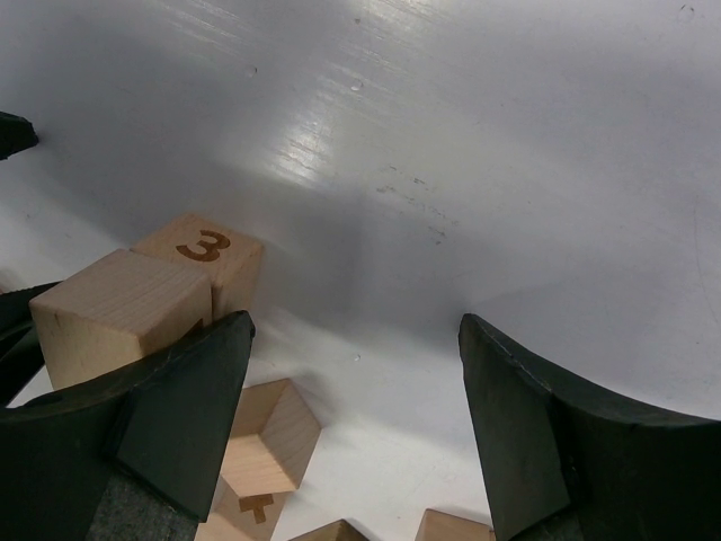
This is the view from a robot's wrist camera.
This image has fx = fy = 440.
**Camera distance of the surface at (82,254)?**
0.170 m

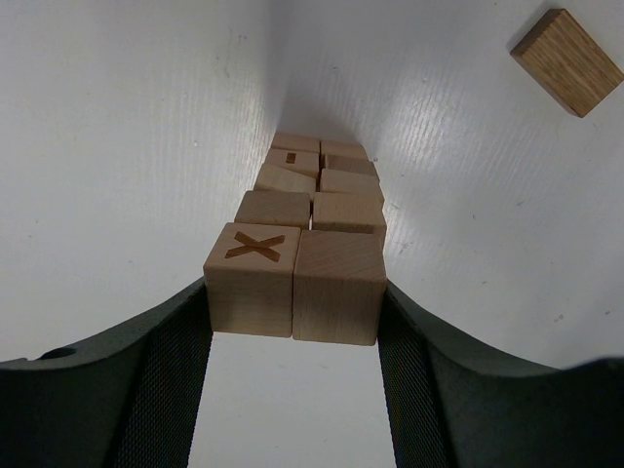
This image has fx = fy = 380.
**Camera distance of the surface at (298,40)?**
0.225 m

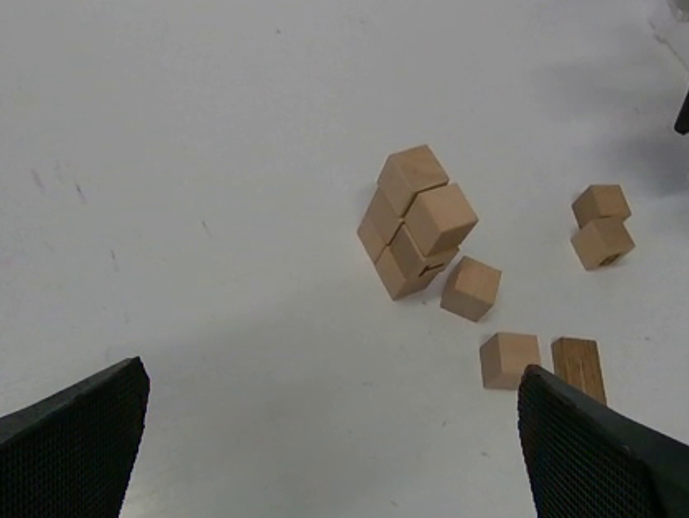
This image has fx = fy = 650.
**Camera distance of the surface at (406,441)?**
0.410 m

